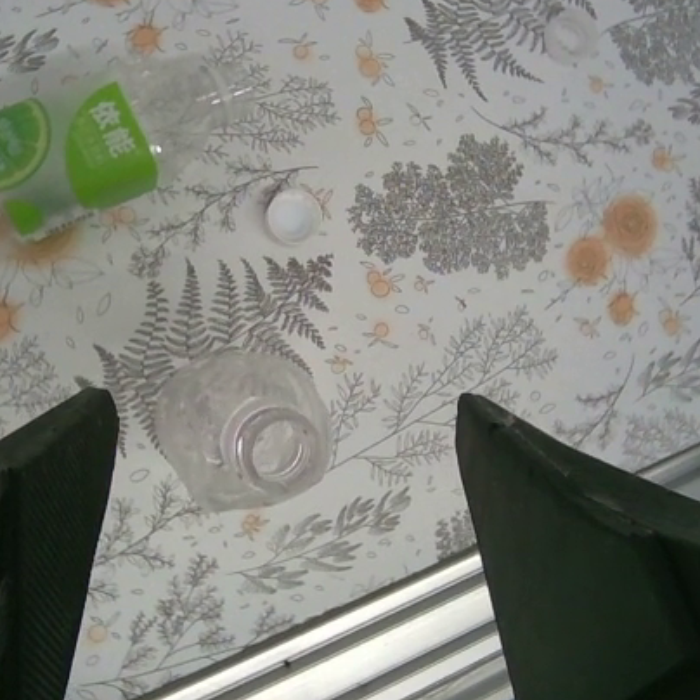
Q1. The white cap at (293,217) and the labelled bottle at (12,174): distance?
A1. 15.0 centimetres

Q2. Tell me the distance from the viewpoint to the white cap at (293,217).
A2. Its depth is about 38.1 centimetres.

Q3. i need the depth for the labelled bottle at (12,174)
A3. 30.2 centimetres.

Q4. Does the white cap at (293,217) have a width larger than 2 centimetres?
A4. Yes.

